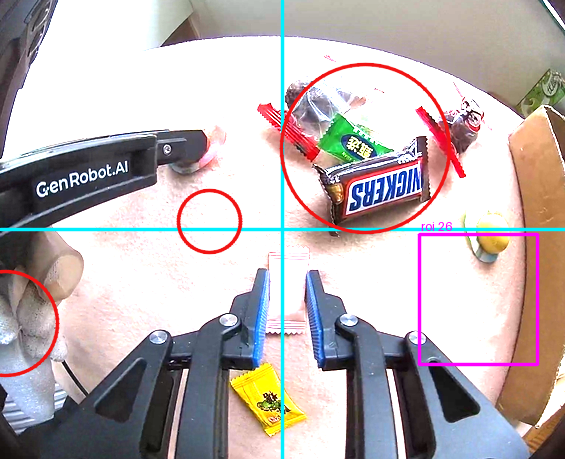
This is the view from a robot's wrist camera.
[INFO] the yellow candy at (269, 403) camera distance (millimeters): 99
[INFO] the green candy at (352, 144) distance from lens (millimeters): 115
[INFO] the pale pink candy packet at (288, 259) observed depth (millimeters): 118
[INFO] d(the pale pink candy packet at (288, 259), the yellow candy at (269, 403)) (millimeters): 84
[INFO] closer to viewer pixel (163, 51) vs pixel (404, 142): pixel (404, 142)
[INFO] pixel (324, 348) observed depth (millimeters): 71
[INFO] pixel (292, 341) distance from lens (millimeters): 110
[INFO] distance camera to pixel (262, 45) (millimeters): 151
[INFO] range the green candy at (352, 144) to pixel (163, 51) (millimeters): 233
